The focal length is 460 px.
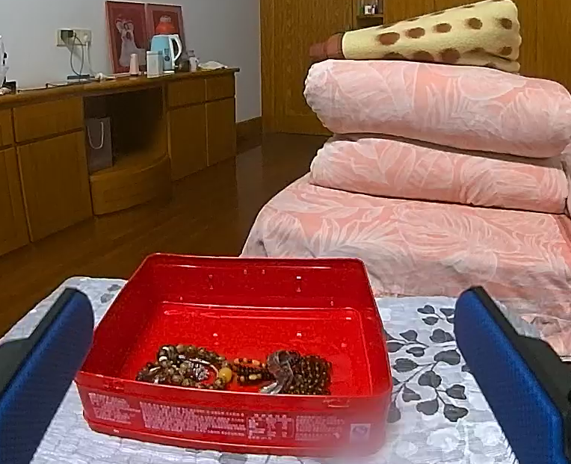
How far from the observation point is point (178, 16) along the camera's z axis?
9.606 ft

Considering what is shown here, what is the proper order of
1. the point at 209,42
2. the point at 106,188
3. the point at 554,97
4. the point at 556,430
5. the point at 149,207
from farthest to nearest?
the point at 209,42 > the point at 149,207 > the point at 106,188 > the point at 554,97 > the point at 556,430

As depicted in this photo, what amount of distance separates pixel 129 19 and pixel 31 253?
163.2 cm

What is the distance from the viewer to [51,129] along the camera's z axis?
5.502 feet

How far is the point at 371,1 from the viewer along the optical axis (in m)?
3.264

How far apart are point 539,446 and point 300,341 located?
0.420 metres

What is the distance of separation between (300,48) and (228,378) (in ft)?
12.753

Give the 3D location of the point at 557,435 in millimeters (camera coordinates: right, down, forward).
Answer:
(50, 40, 69)

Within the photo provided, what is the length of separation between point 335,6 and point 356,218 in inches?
127.90

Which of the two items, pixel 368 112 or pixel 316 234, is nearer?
pixel 316 234

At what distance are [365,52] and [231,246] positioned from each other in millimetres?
1073

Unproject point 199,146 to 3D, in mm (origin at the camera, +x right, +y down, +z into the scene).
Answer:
(-517, -509, 2710)

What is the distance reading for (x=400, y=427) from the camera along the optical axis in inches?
14.15

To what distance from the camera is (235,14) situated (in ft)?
11.751

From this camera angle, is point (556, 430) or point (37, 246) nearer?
point (556, 430)

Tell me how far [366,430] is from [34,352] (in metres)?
0.288

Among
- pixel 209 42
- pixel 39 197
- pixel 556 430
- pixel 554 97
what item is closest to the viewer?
pixel 556 430

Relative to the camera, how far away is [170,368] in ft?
1.308

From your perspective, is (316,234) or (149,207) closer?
(316,234)

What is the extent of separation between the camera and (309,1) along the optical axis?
368.4 centimetres

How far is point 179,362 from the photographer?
1.372 feet

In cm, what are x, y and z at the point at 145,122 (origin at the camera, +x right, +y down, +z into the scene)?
(-77.0, -59.0, 238.8)

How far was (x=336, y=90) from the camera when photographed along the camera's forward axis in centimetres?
101.8
